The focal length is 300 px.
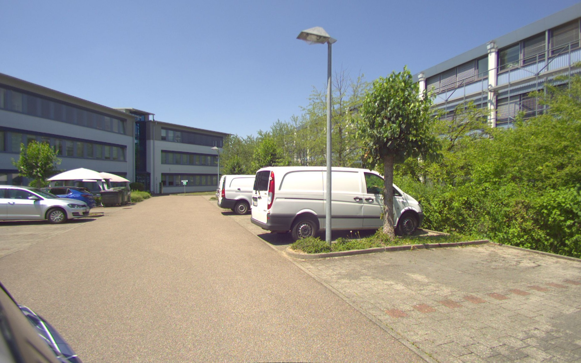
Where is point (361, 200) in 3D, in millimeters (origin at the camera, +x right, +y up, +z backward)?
(1963, -507, -7826)

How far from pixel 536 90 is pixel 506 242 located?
3487mm

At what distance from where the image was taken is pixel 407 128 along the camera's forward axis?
21.0 ft

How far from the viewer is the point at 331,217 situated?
7489 millimetres

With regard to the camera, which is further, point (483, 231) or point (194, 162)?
point (194, 162)

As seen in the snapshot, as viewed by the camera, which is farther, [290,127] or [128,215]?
[290,127]

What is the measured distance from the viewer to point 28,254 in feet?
22.0

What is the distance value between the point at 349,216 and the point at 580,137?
5.11 metres

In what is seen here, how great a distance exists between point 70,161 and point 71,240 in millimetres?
25706

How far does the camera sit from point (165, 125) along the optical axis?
4323 cm

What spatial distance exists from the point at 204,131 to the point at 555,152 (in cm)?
4710

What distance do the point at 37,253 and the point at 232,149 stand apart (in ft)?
117

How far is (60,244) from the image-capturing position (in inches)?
306

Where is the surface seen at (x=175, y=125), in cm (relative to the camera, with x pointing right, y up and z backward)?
(-1600, 780, -4389)

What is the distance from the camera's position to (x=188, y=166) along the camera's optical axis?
4677cm

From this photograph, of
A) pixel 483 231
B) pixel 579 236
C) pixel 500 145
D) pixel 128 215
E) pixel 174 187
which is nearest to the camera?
pixel 579 236

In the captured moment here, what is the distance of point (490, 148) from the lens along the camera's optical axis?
9.38 m

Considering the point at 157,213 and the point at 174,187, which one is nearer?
the point at 157,213

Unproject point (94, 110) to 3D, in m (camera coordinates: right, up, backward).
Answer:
(-20.36, 7.27, -32.18)

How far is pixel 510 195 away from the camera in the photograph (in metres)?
7.53

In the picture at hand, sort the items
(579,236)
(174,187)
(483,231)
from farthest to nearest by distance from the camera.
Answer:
(174,187)
(483,231)
(579,236)

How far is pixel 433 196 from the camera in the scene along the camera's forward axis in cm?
925

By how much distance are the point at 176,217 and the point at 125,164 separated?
27.6 meters
